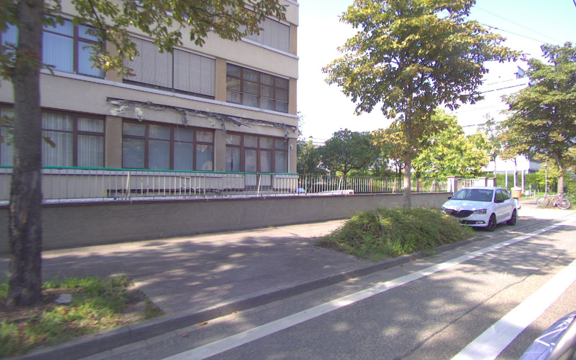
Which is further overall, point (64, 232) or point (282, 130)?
point (282, 130)

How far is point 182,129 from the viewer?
60.9 ft

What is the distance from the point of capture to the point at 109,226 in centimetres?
758

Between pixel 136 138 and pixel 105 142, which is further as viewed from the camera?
pixel 136 138

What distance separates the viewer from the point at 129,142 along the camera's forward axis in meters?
16.7

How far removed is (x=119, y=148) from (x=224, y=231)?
32.4 ft

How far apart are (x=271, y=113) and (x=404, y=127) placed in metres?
13.8

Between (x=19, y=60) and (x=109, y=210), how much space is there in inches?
195

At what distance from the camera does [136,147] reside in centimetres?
1694

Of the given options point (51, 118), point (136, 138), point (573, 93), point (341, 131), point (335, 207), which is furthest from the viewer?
point (341, 131)

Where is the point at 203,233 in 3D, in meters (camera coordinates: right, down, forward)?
(-2.32, 1.41, 8.83)

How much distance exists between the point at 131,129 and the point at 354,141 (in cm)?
2546

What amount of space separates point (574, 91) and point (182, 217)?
21.8 metres

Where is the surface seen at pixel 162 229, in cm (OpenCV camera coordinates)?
(-326, 123, 835)

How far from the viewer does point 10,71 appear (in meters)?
3.49

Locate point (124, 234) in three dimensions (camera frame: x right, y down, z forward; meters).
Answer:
(-3.97, 1.28, 7.78)

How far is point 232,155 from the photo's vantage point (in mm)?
20574

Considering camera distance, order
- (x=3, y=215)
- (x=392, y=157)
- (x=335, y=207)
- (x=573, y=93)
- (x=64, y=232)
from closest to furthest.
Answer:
(x=3, y=215), (x=64, y=232), (x=392, y=157), (x=335, y=207), (x=573, y=93)

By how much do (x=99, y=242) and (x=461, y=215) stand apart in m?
10.8

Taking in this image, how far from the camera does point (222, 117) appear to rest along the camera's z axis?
1944cm

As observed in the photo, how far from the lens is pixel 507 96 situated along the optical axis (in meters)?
21.2

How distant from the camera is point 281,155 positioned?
76.4 ft
